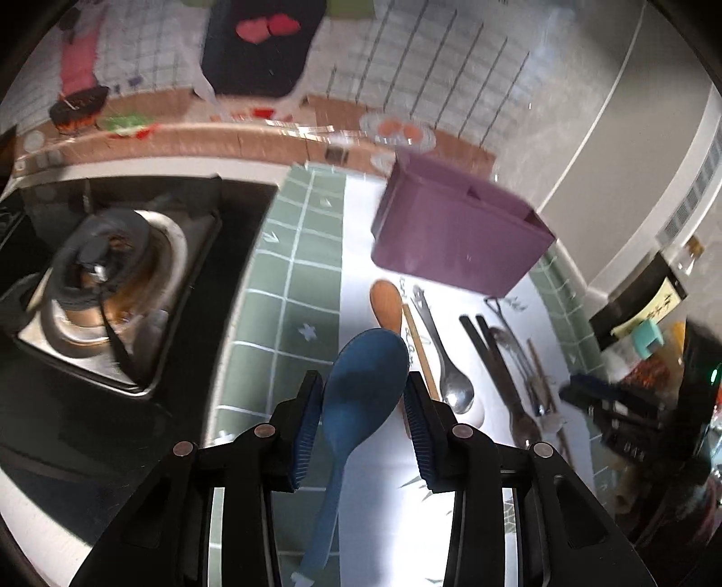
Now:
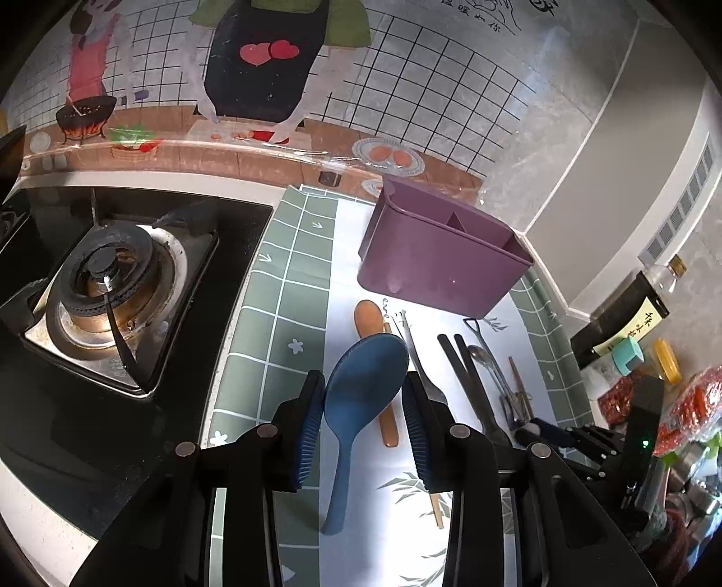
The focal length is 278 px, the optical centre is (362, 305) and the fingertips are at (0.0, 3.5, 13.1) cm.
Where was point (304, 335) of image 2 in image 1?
[316, 319]
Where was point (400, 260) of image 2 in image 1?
[416, 238]
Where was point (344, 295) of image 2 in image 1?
[358, 274]
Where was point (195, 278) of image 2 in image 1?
[195, 263]
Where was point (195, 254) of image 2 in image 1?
[195, 238]
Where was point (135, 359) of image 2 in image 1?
[130, 353]
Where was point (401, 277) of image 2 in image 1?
[418, 255]
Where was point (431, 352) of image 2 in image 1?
[453, 334]
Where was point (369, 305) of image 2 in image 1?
[385, 285]
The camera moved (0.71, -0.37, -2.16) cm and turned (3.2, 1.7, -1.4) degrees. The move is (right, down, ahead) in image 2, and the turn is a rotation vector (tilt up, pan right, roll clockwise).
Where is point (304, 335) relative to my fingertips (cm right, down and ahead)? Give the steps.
Match in image 1: (316, 319)
Lens distortion: small
Without the rotation = (316, 319) rotated by (-3.2, -1.7, 1.4) degrees = (307, 334)
Parallax in x = 307 - 304 = 3 px, too small to triangulate
Depth ≈ 24.6 cm
Right of the camera = (x - centre x) * depth / focal length = (304 - 362) * 24.6 / 278 = -5.1 cm
Down from the camera = (y - centre y) * depth / focal length = (335 - 305) * 24.6 / 278 = 2.7 cm
Offset = (right, down, depth) - fingertips = (-5.1, 2.7, 24.6) - (0.0, 3.5, 13.1) = (-5.1, -0.8, 11.5) cm
If I closed now, would that point be between the fingertips? no
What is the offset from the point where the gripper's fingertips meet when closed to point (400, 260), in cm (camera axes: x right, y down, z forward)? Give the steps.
Match in image 1: (416, 238)
Lens distortion: small
Without the rotation = (416, 238) rotated by (-3.2, -1.7, 1.4) degrees = (408, 256)
Parallax in x = 408 - 400 = 8 px, too small to triangulate
Depth ≈ 27.5 cm
Right of the camera = (x - centre x) * depth / focal length = (400 - 362) * 27.5 / 278 = 3.8 cm
Down from the camera = (y - centre y) * depth / focal length = (260 - 305) * 27.5 / 278 = -4.5 cm
Offset = (right, down, depth) - fingertips = (3.8, -4.5, 27.5) - (0.0, 3.5, 13.1) = (3.8, -8.0, 14.4) cm
If I closed now, would that point be between the fingertips? no
